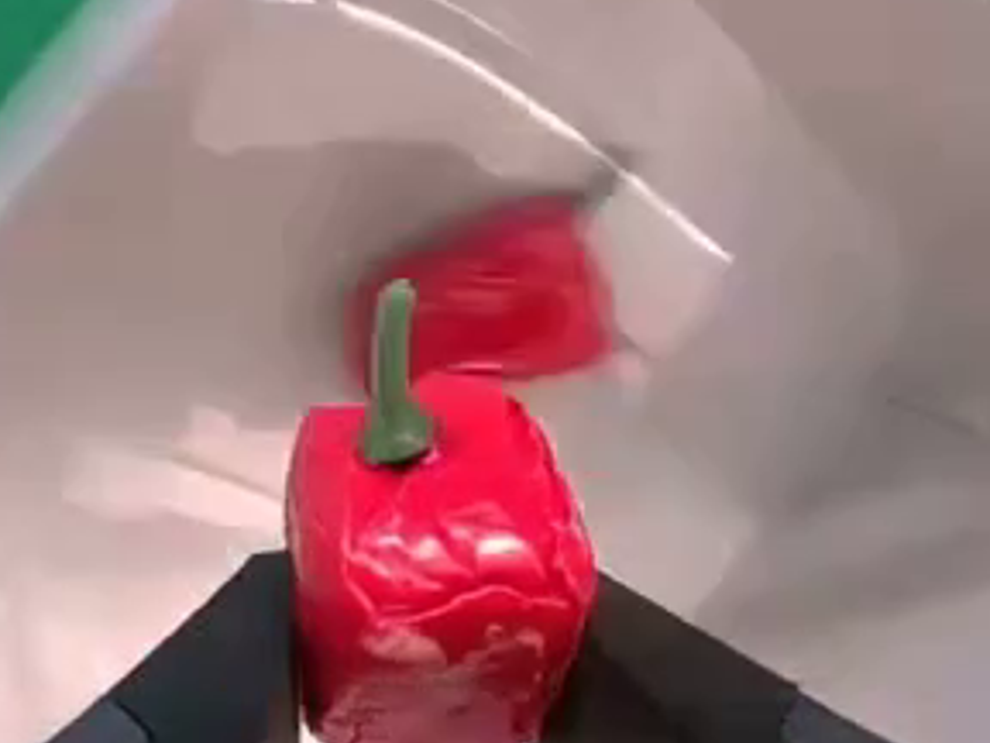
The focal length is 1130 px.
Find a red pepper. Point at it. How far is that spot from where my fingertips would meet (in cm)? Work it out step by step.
Where the fingertips would meet: at (448, 625), depth ≈ 10.9 cm
Red pepper: at (431, 514), depth ≈ 8.5 cm
Forward = object depth − fingertip depth = 8.5 − 10.9 = -2.4 cm
Right of the fingertips ≈ -0.4 cm
Down from the fingertips ≈ -1.2 cm
Straight-line distance = √(forward² + right² + down²) = √((-2.4)² + (-0.4)² + (-1.2)²) = 2.7 cm
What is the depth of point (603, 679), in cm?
8.4
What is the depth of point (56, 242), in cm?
16.3
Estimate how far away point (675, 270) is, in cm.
18.1
